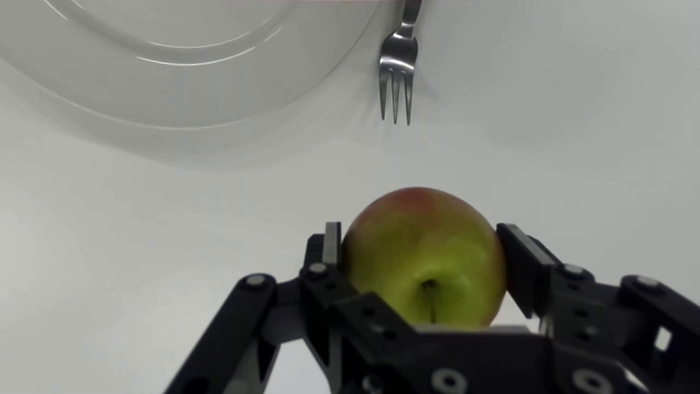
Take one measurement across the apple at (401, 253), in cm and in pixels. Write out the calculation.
Real span ≈ 6.1 cm
Edges: (345, 246), (503, 266)
Span in pixels = √((503 − 345)² + (266 − 246)²) = 159 px
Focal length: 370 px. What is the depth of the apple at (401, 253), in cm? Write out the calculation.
Depth = focal length × real span ÷ span in pixels = 370 × 6.1 ÷ 159 = 14.2 cm
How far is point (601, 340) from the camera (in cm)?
8.2
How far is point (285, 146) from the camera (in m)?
0.260
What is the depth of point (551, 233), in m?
0.311
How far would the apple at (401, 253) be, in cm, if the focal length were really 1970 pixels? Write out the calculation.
Depth = focal length × real span ÷ span in pixels = 1970 × 6.1 ÷ 159 = 75.6 cm
